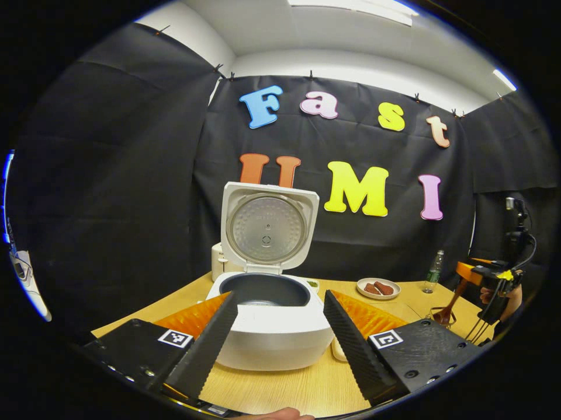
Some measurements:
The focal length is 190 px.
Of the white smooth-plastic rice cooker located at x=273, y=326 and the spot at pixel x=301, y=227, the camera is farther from the spot at pixel x=301, y=227.
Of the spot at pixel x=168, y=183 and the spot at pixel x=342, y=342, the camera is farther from the spot at pixel x=168, y=183.
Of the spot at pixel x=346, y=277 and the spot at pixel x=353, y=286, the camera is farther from the spot at pixel x=346, y=277.
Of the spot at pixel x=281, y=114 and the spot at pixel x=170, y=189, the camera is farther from the spot at pixel x=281, y=114.
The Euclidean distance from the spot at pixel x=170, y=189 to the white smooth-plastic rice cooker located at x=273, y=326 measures 86.1 cm.
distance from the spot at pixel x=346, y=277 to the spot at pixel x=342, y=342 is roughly 90.9 cm
